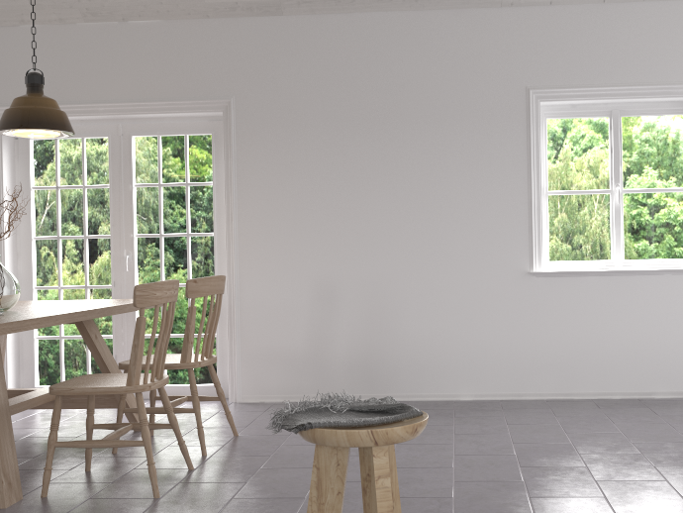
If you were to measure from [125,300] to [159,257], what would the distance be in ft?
3.24

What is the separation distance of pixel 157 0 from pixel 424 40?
1.81 meters

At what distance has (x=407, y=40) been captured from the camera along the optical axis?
5927 mm

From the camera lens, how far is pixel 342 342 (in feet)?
19.7

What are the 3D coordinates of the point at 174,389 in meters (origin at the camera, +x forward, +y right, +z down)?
(6.35, -1.18, 0.95)

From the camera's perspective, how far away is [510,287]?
19.2 ft

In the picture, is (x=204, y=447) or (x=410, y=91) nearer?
(x=204, y=447)

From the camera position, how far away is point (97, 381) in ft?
13.1

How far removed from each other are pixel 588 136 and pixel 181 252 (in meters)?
2.98

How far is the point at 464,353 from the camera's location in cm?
589

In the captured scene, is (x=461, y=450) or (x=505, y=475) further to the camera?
(x=461, y=450)

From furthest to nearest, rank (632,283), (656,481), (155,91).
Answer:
1. (155,91)
2. (632,283)
3. (656,481)

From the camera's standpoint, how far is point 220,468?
4180 millimetres

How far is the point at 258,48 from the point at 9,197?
209 centimetres

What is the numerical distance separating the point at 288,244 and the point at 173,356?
139 centimetres

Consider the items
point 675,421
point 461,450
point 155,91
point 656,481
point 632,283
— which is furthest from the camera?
point 155,91

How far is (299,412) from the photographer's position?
2814mm

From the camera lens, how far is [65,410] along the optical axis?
5.98m

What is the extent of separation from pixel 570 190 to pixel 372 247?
1.42m

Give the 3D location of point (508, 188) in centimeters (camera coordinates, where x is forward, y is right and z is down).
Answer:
(584, 112, -46)

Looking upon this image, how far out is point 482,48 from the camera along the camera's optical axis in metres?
5.86

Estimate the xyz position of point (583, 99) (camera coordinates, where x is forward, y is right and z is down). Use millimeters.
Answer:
(5810, 1625, -1055)

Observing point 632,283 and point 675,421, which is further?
point 632,283
